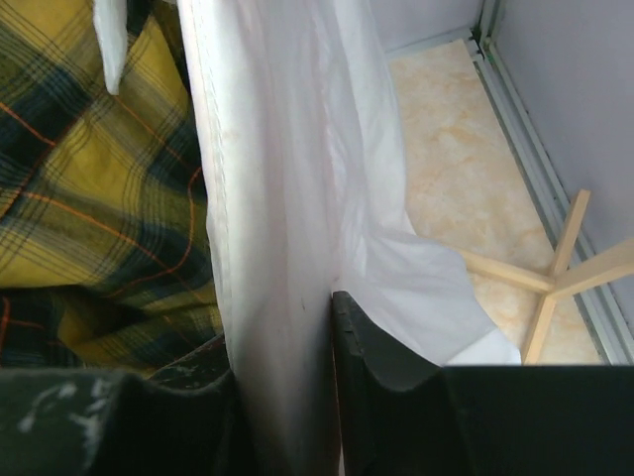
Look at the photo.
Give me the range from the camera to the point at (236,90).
About 3.3 in.

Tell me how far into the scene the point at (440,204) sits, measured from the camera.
It's 21.3 in away.

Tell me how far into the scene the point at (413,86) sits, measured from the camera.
The point at (413,86) sits about 23.8 in away.

